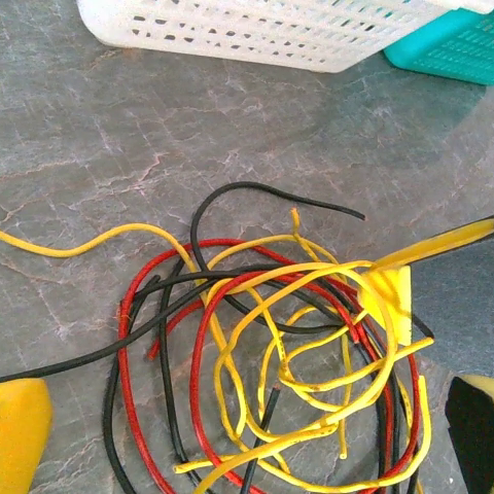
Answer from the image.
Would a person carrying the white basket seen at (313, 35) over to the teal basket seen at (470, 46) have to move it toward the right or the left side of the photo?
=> right
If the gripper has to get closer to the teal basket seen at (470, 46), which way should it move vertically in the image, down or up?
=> up
